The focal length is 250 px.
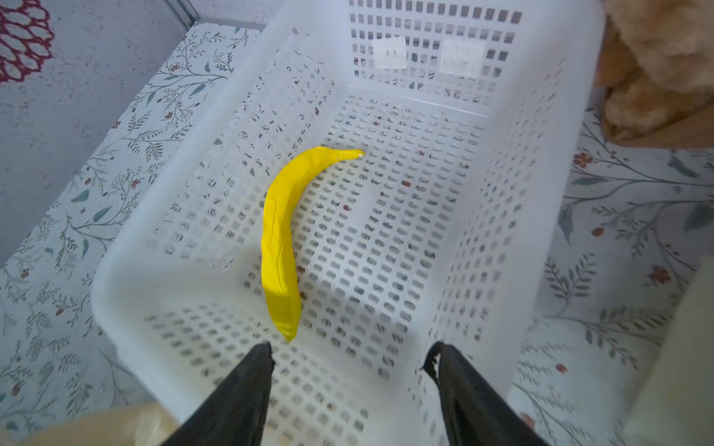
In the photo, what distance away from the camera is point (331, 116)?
12.70 inches

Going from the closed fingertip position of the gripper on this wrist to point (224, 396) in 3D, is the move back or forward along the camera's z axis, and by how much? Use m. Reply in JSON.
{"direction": "back", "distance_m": 0.027}

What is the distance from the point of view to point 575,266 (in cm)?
21.4

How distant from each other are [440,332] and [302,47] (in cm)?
29.4

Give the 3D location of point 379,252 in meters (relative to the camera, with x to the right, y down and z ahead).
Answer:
(0.026, 0.032, 0.254)

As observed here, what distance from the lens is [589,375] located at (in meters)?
0.188

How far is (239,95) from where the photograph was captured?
0.758 ft

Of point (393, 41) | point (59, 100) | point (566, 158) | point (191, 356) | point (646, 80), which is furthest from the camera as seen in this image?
point (59, 100)

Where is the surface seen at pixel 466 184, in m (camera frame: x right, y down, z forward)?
(0.116, -0.033, 0.257)

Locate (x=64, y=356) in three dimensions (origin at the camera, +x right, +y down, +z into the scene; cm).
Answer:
(-33.7, 15.0, 29.0)

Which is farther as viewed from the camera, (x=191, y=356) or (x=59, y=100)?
(x=59, y=100)

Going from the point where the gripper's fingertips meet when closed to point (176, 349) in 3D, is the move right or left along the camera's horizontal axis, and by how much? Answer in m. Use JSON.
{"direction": "left", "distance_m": 0.118}

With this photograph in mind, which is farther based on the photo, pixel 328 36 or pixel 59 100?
pixel 59 100

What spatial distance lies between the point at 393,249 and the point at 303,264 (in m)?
0.096

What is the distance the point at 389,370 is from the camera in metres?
0.216

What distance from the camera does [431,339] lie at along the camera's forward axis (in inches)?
8.13

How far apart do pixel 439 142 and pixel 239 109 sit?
21.1 centimetres

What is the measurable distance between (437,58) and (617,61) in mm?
146

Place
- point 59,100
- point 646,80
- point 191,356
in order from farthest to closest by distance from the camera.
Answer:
point 59,100
point 646,80
point 191,356

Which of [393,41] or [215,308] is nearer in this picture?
[215,308]

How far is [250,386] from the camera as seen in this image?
0.255 ft

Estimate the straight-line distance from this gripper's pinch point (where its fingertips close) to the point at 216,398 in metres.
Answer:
0.047

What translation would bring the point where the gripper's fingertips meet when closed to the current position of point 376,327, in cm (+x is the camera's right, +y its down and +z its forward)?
(2.0, 4.3, 13.5)

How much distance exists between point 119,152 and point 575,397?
617 millimetres

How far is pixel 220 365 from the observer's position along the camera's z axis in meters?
0.170

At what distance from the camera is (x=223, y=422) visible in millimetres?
63

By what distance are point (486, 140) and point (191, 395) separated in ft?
1.041
